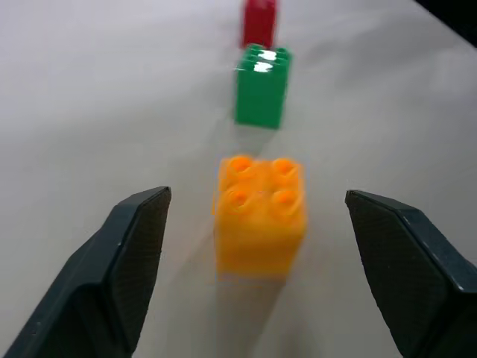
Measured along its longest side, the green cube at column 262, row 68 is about 4.7 cm.
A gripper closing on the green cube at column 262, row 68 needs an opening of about 2.9 cm.
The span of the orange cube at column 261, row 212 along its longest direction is 4.9 cm.
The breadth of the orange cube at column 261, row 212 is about 3.2 cm.
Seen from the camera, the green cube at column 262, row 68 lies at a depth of 17.1 cm.
